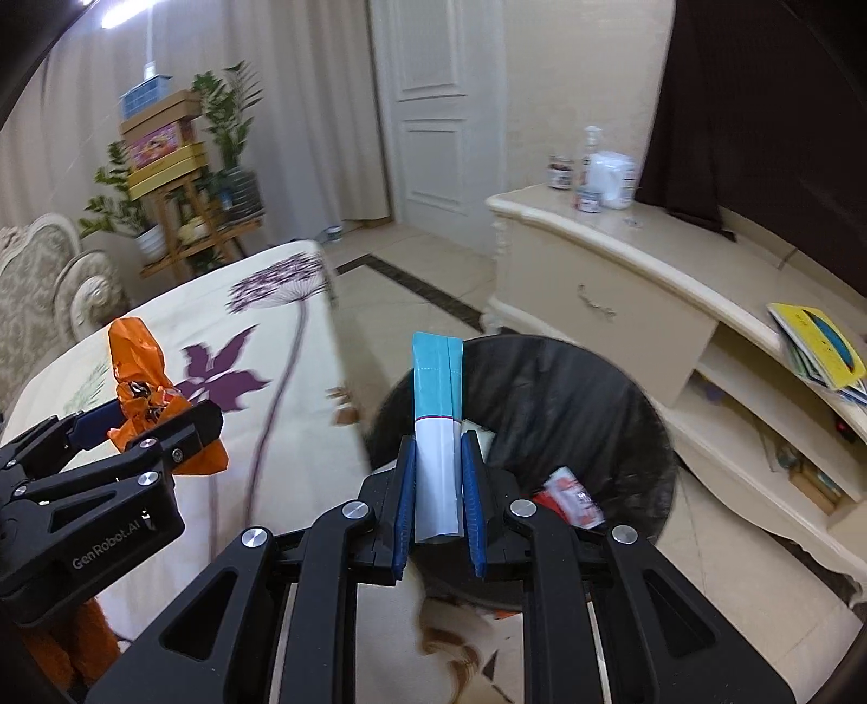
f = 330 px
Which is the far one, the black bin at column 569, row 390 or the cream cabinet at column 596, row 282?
The cream cabinet.
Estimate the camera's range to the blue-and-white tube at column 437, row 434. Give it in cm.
11.9 centimeters.
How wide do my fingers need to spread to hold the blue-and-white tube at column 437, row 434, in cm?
1.7 centimeters.
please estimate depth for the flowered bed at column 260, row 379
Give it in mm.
222 millimeters.
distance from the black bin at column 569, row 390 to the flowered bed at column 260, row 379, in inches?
11.4 inches.
